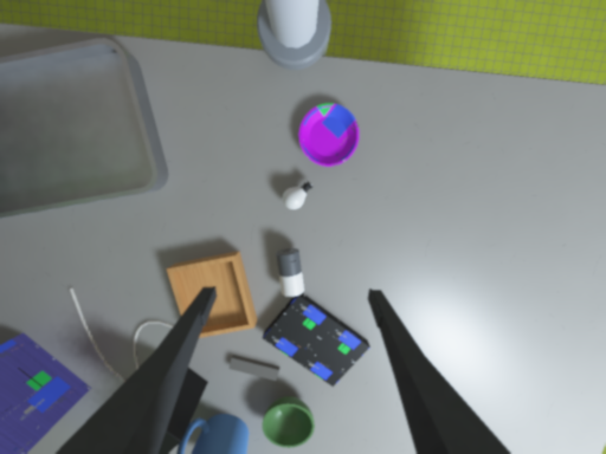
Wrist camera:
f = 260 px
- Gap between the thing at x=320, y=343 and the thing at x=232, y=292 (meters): 0.02
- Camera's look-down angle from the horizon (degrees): 79
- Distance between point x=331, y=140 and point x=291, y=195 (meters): 0.09
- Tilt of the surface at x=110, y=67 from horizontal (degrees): 0
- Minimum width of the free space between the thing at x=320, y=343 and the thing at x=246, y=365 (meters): 0.03
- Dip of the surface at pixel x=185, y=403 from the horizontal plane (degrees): 90
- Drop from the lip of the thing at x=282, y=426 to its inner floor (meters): 0.03
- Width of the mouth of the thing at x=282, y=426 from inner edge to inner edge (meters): 0.07
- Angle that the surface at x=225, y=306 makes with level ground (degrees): 0
